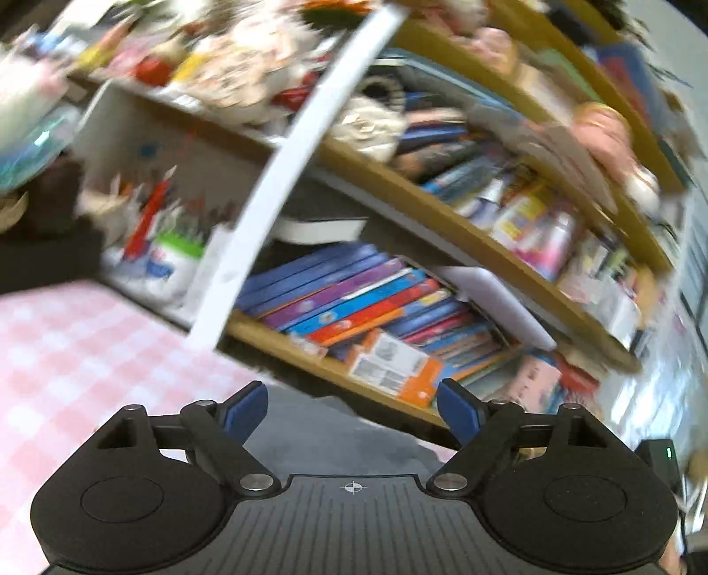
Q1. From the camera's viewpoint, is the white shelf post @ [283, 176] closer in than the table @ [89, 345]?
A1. no

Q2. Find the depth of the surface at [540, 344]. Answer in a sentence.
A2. I'd estimate 0.501 m.

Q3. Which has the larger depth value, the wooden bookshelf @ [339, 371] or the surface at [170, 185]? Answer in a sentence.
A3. That would be the surface at [170, 185].

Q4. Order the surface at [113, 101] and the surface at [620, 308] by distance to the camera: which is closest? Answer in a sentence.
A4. It's the surface at [113, 101].

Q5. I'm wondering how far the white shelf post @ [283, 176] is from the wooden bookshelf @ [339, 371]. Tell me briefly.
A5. Best guess: 0.279 m.

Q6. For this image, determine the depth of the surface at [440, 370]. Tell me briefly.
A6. Looks like 0.501 m.

